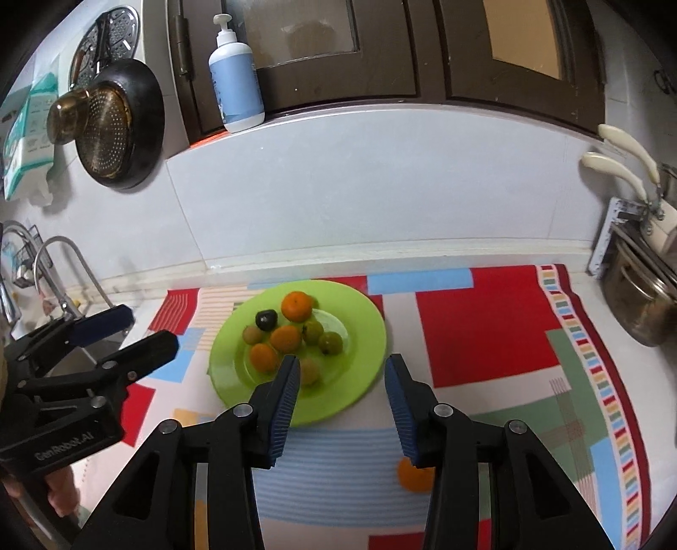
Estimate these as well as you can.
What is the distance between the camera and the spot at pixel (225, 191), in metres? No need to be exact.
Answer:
About 0.32 metres
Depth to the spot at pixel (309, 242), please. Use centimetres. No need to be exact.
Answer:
About 37 centimetres
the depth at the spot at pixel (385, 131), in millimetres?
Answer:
About 265 millimetres
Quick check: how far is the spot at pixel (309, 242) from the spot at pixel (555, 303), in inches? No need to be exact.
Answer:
About 15 inches
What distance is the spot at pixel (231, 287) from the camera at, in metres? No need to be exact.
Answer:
About 0.40 metres
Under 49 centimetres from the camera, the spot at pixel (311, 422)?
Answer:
Yes
